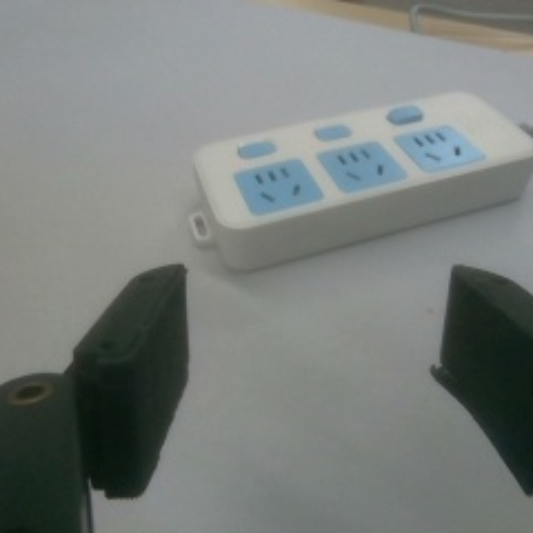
<question>Roughly how long would you say the power strip near column 365, row 176 is?</question>
<answer>Roughly 176 mm.</answer>
